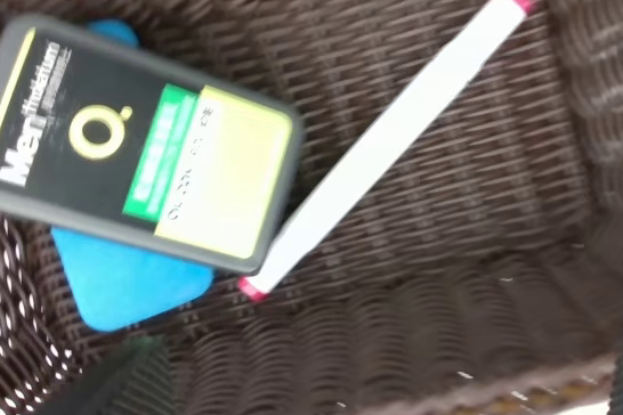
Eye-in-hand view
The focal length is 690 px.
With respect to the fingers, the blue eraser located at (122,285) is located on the left.
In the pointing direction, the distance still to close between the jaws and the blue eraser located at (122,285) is 11 cm.
